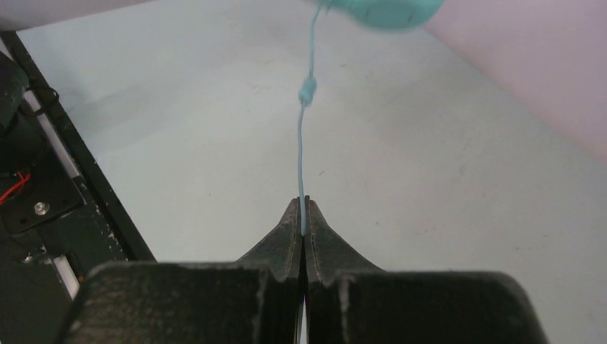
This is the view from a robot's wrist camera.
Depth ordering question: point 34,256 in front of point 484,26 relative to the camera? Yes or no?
yes
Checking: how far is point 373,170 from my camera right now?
approx. 46.9 cm
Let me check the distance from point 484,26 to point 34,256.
approx. 80.9 cm
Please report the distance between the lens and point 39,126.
approx. 40.2 cm
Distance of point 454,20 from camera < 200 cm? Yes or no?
yes
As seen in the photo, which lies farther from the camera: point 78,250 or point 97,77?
point 97,77
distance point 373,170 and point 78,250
approx. 38.7 cm
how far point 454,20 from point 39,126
approx. 76.3 cm
